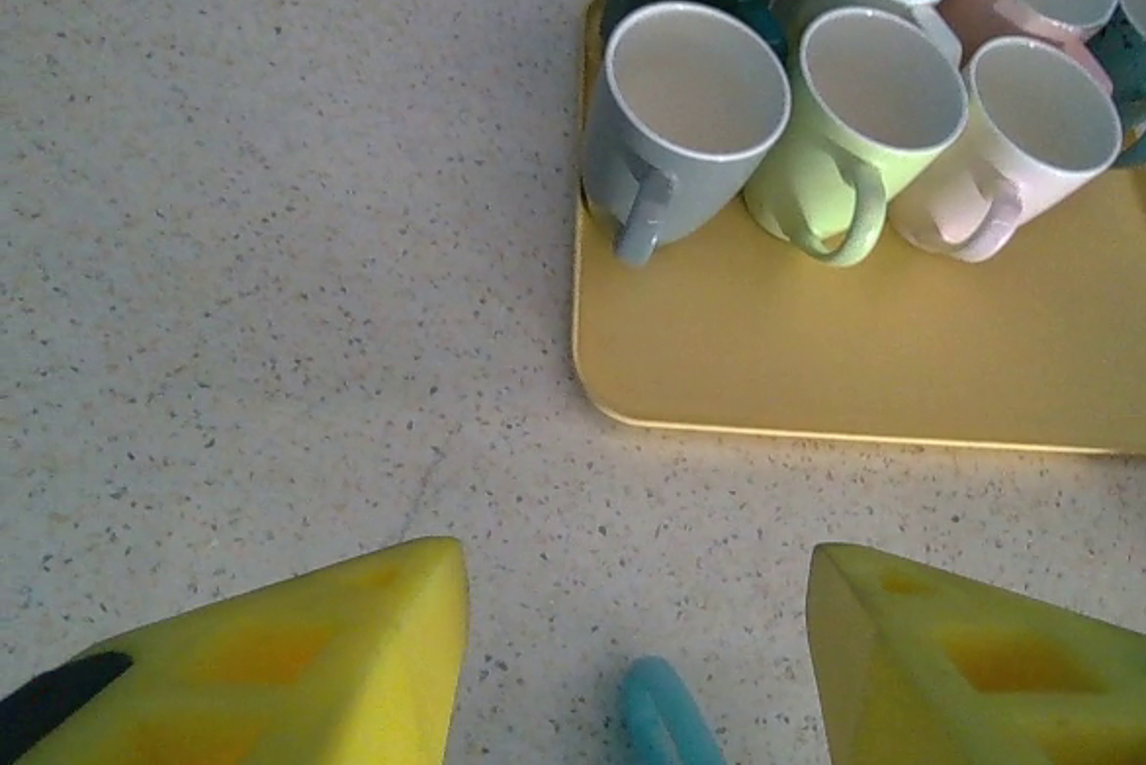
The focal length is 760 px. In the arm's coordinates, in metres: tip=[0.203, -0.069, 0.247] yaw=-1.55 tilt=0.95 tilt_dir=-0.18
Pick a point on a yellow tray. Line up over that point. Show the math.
Yellow tray: at (1066, 343)
Spot straight below the gripper: (484, 642)
Error right in the picture ≈ 0.312 m
Error up in the picture ≈ 0.159 m
Picture right, in the arm's axes = (cos(yaw), sin(yaw)) = (cos(-1.55), sin(-1.55)) = (0.021, -1.000)
Picture up, in the arm's axes = (-sin(yaw), cos(yaw)) = (1.000, 0.021)
Move = error right × picture right + error up × picture up = 0.312 × (0.021, -1.000) + 0.159 × (1.000, 0.021) = (0.166, -0.309) m
Target = tip + move = (0.203, -0.069) + (0.166, -0.309) = (0.369, -0.378) m
Distance to move = √(0.166² + (-0.309)²) = 0.351 m
Lined up to begin with (within 0.02 m)? 0.351 ≥ 0.02, so no
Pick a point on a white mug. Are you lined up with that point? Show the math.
White mug: at (1041, 135)
Spot straight below the gripper: (484, 642)
Error right in the picture ≈ 0.248 m
Error up in the picture ≈ 0.231 m
Picture right, in the arm's axes = (cos(yaw), sin(yaw)) = (cos(-1.55), sin(-1.55)) = (0.021, -1.000)
Picture up, in the arm's axes = (-sin(yaw), cos(yaw)) = (1.000, 0.021)
Move = error right × picture right + error up × picture up = 0.248 × (0.021, -1.000) + 0.231 × (1.000, 0.021) = (0.236, -0.243) m
Target = tip + move = (0.203, -0.069) + (0.236, -0.243) = (0.439, -0.312) m
Distance to move = √(0.236² + (-0.243)²) = 0.339 m
Lined up (within 0.02 m)? 0.339 ≥ 0.02, so no
